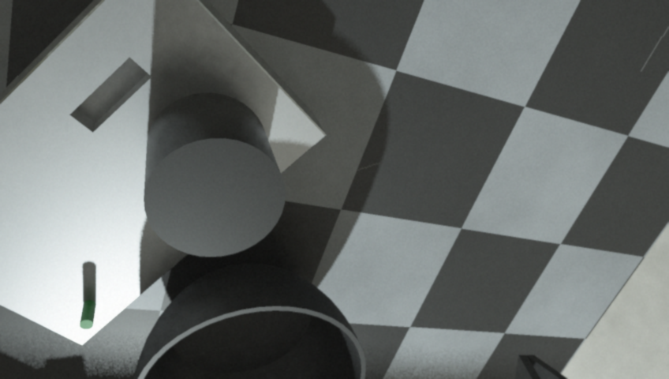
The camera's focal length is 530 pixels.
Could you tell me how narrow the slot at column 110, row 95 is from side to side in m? 0.008 meters
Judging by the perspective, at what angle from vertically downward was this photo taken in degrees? 35°
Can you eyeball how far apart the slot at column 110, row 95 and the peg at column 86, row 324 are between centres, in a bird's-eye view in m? 0.077 meters
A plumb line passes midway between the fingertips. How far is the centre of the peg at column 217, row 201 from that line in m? 0.011 meters
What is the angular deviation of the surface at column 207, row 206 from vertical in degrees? 90°
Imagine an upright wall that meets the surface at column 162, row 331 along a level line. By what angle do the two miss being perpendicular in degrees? 83°
